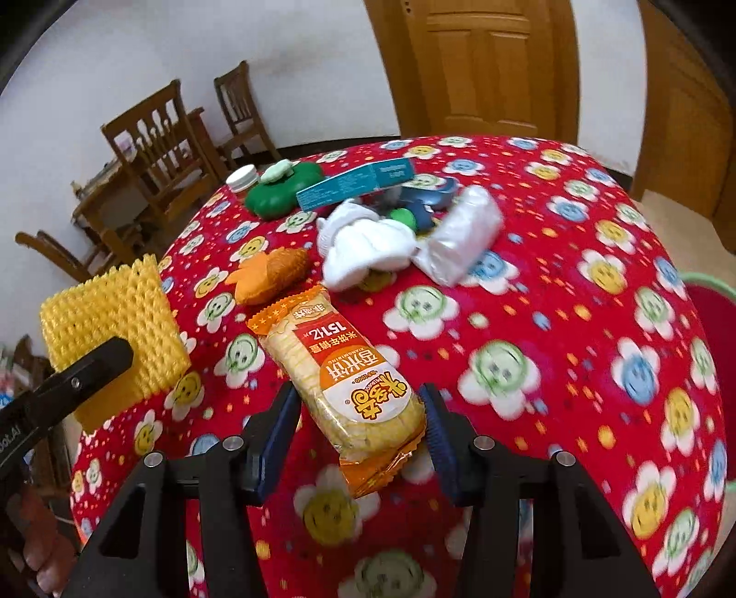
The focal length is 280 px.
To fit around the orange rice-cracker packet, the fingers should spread 35 mm.
